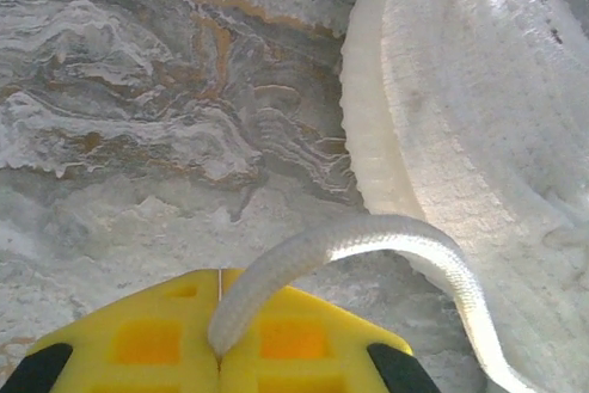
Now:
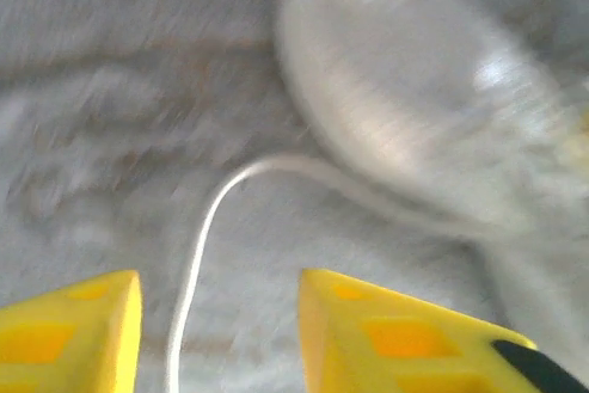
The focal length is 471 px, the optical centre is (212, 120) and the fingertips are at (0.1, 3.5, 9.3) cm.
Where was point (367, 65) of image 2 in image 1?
[461, 114]
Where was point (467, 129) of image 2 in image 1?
[566, 241]
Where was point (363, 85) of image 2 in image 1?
[450, 142]
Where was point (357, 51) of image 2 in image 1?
[454, 91]
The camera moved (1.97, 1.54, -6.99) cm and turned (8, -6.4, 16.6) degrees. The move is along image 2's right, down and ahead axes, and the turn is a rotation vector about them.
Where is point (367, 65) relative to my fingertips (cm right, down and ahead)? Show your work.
Match in image 1: (461, 114)
Lens distortion: small
With the camera's turn undone = (461, 114) rotated by (-8, 6.4, -16.6) degrees = (528, 97)
Disparity in x = 528 - 367 = 161 px
Pixels from centre = 528 - 212 = 316 px
Depth = (focal length × move right - pixels from centre × move ahead) / disparity = (471 × 1.97 - 316 × (-6.99)) / 161 = (927.87 - (-2208.84)) / 161 = 3136.71 / 161 = 19.5 cm
Right of the camera = (x - centre x) × depth / focal length = (367 - 212) × 19.5 / 471 = 6.4 cm
Down from the camera = (y - centre y) × depth / focal length = (65 - 120) × 19.5 / 471 = -2.3 cm
From the fingertips = (right, down, depth) - fingertips = (6.4, -2.3, 19.5) - (0.1, 3.5, 9.3) = (6.3, -5.8, 10.2) cm
Between the fingers? no
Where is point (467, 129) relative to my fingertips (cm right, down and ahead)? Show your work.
Match in image 1: (566, 241)
Lens distortion: small
With the camera's turn undone = (566, 241) rotated by (-8, 6.4, -16.6) degrees = (704, 198)
Disparity in x = 704 - 467 = 237 px
Pixels from centre = 704 - 212 = 492 px
Depth = (focal length × move right - pixels from centre × move ahead) / disparity = (471 × 1.97 - 492 × (-6.99)) / 237 = (927.87 - (-3439.08)) / 237 = 4366.95 / 237 = 18.4 cm
Right of the camera = (x - centre x) × depth / focal length = (467 - 212) × 18.4 / 471 = 10.0 cm
Down from the camera = (y - centre y) × depth / focal length = (129 - 120) × 18.4 / 471 = 0.4 cm
From the fingertips = (right, down, depth) - fingertips = (10.0, 0.4, 18.4) - (0.1, 3.5, 9.3) = (9.9, -3.1, 9.1) cm
Between the fingers? no
